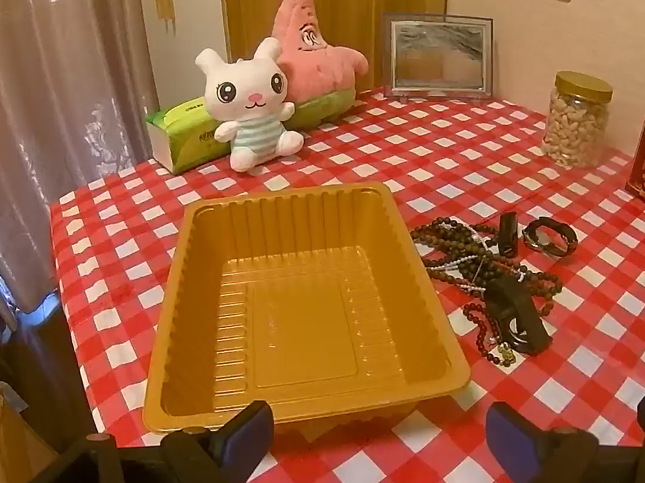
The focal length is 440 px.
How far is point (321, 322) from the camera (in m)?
0.395
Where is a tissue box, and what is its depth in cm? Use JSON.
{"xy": [182, 132], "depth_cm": 55.2}
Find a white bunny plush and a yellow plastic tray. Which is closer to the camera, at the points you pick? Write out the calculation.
White bunny plush: pixel (244, 93), depth ≈ 52.8 cm
Yellow plastic tray: pixel (301, 301), depth ≈ 41.3 cm
Compare the depths: 41.3 < 52.8
Answer: yellow plastic tray
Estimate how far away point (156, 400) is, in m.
0.254
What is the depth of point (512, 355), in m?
0.370
